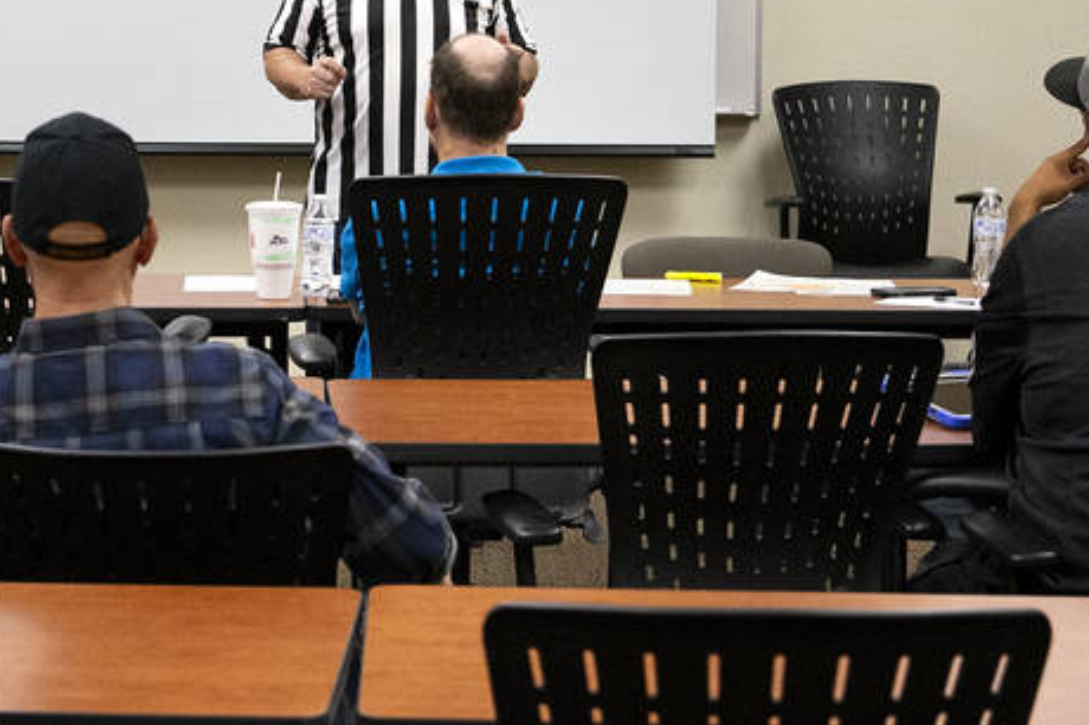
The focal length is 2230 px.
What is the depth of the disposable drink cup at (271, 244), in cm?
469.1
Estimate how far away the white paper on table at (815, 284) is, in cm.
508.6
